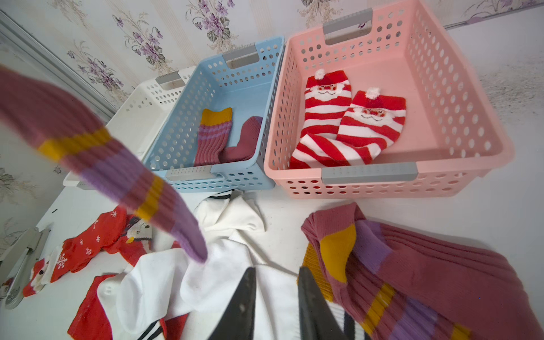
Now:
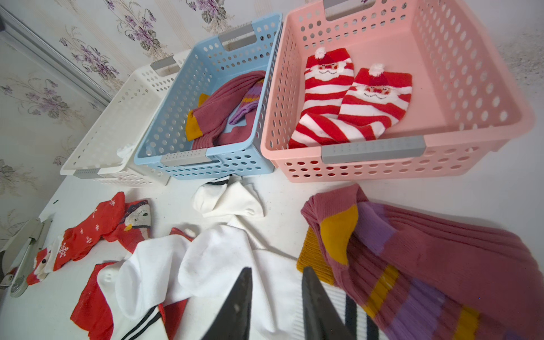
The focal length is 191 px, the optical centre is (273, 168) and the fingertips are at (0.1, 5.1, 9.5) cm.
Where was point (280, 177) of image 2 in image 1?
[280, 193]
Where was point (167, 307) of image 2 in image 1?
[168, 322]
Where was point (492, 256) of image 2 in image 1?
[480, 276]
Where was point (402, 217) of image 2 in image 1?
[397, 236]
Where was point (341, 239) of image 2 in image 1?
[340, 258]
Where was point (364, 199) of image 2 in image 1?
[361, 218]
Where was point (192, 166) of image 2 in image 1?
[196, 181]
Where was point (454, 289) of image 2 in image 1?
[445, 308]
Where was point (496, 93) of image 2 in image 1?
[481, 123]
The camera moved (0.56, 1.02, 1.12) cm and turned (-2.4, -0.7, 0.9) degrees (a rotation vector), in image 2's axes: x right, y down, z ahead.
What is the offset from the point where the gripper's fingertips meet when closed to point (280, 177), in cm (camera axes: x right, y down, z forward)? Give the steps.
In image 1: (280, 193)
Lens distortion: small
With the camera's turn undone = (280, 193) rotated by (2.4, 0.7, -0.9) degrees = (283, 185)
Shift in y = 185 − 177 = 8 px, too small to triangulate
Estimated depth ≈ 28.1 cm
Right of the camera = (x − centre x) × depth ÷ focal length = (280 − 273) × 28.1 ÷ 191 = 1.0 cm
Down from the camera = (y − centre y) × depth ÷ focal length = (177 − 168) × 28.1 ÷ 191 = 1.3 cm
Offset = (right, down, depth) − fingertips = (1.0, 1.3, 28.1) − (0.1, 5.1, 9.5) = (0.9, -3.8, 18.6) cm
Between the fingers? no
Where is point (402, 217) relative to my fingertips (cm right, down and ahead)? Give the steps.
In image 1: (397, 236)
Lens distortion: small
With the camera's turn undone = (397, 236) rotated by (2.4, 0.7, -0.9) degrees = (400, 226)
Shift in y = 226 − 217 = 9 px, too small to triangulate
Estimated depth ≈ 18.6 cm
Right of the camera ≈ 12.6 cm
Down from the camera ≈ 4.4 cm
Offset = (right, down, depth) − fingertips = (12.6, 4.4, 18.6) − (0.1, 5.1, 9.5) = (12.5, -0.7, 9.1) cm
Between the fingers? no
